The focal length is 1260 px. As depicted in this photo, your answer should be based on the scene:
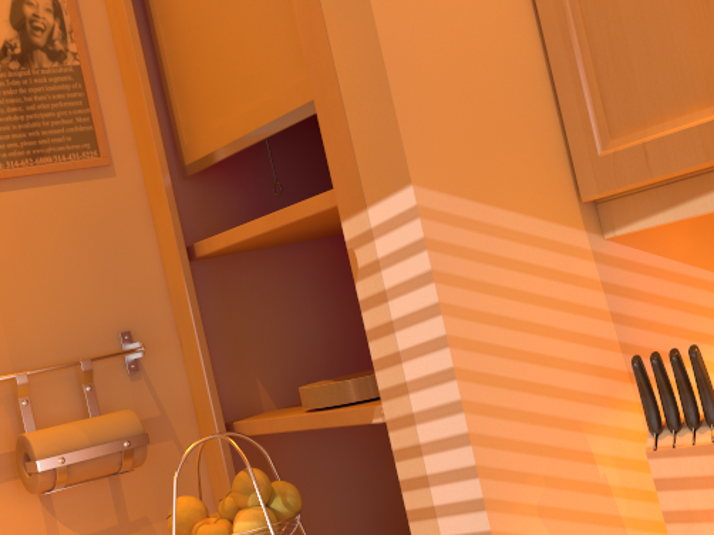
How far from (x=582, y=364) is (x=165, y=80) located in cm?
91

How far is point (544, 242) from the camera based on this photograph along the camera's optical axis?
1.69 meters

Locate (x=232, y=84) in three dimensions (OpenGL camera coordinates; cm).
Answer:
(-20, 29, -200)

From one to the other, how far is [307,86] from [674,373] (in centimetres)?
65

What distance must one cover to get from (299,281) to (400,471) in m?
0.68

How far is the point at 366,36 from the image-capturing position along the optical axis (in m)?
1.60

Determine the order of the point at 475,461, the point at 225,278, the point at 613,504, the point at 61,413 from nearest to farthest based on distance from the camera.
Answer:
the point at 475,461, the point at 613,504, the point at 61,413, the point at 225,278

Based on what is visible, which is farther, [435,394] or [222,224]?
[222,224]

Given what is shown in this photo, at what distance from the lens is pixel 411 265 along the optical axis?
1.60 meters

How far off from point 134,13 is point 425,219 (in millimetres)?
864

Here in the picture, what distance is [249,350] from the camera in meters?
2.21

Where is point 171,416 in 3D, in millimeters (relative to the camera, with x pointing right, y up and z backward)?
(-313, -251, -2107)

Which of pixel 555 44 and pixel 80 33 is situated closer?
pixel 555 44

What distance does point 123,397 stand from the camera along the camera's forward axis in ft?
6.76

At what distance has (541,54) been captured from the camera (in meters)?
1.74

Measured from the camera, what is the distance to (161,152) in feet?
6.91

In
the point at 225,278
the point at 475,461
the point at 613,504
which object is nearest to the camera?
the point at 475,461

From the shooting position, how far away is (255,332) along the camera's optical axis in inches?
87.6

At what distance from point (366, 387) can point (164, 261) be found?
467 millimetres

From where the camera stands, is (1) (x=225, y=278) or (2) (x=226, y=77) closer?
(2) (x=226, y=77)

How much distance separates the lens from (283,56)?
1874 mm

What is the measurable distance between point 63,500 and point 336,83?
81 cm

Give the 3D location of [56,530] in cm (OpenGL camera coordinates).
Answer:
(-48, -42, -196)
